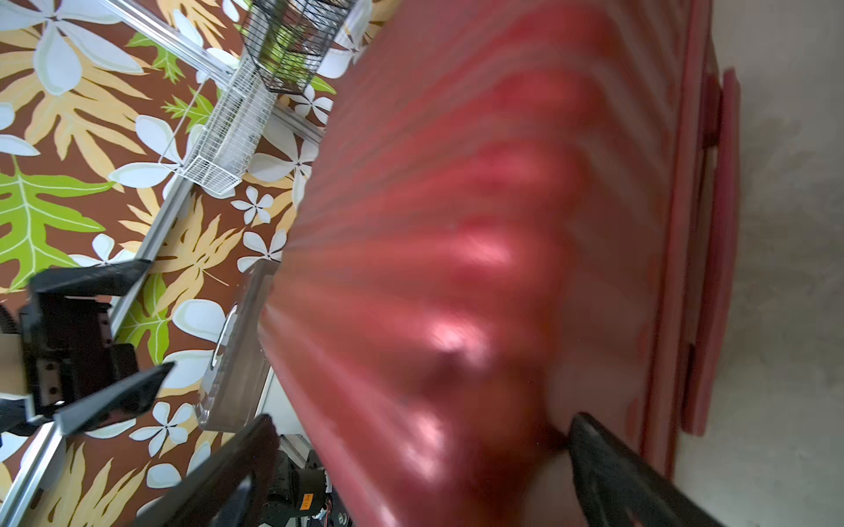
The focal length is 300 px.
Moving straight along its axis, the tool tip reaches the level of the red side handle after 4.4 in.
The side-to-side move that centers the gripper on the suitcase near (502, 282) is 1.1 in to the right.
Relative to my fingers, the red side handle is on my right.
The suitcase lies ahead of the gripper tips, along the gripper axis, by 0.9 in.
